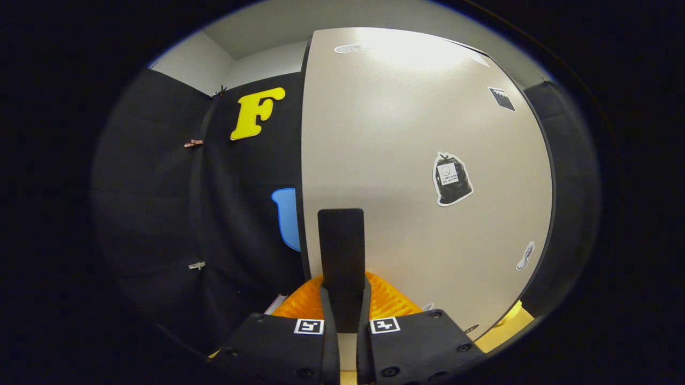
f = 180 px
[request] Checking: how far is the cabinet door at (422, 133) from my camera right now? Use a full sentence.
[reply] The range from the camera to the cabinet door at (422, 133) is 13.4 cm.
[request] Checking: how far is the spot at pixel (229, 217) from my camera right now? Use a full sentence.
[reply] The range from the camera to the spot at pixel (229, 217) is 60.7 cm.
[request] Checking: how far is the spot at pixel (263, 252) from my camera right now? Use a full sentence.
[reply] The range from the camera to the spot at pixel (263, 252) is 63.9 cm.
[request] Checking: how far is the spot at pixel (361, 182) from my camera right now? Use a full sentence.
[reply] The range from the camera to the spot at pixel (361, 182) is 13.9 cm.
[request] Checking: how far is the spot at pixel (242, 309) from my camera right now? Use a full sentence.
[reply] The range from the camera to the spot at pixel (242, 309) is 61.0 cm.
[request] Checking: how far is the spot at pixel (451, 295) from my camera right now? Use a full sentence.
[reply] The range from the camera to the spot at pixel (451, 295) is 13.4 cm.
